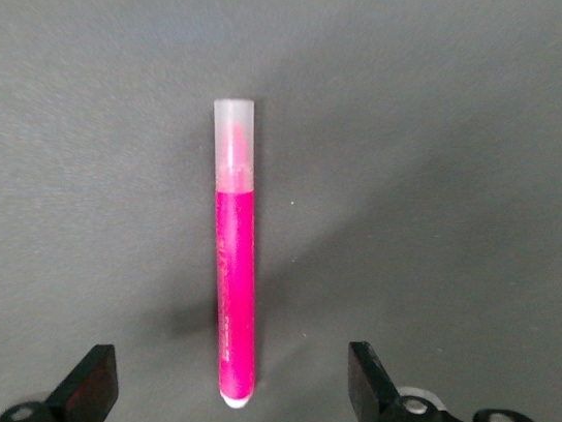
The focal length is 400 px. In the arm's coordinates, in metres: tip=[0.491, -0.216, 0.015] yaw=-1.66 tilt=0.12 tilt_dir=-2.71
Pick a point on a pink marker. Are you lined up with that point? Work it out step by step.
Pink marker: pixel (233, 115)
Spot straight below the gripper: (234, 351)
Gap right in the image ≈ 0.003 m
Gap up in the image ≈ 0.102 m
Image right, in the arm's axes = (cos(yaw), sin(yaw)) = (cos(-1.66), sin(-1.66)) = (-0.089, -0.996)
Image up, in the arm's axes = (-sin(yaw), cos(yaw)) = (0.996, -0.089)
Move = gap right * image right + gap up * image up = 0.003 * (-0.089, -0.996) + 0.102 * (0.996, -0.089) = (0.101, -0.012) m
Goal = tip + move = (0.491, -0.216) + (0.101, -0.012) = (0.592, -0.228) m
Length of the move = sqrt(0.101^2 + (-0.012)^2) = 0.102 m
Lined up (within 0.02 m)? 0.102 >= 0.02, so no
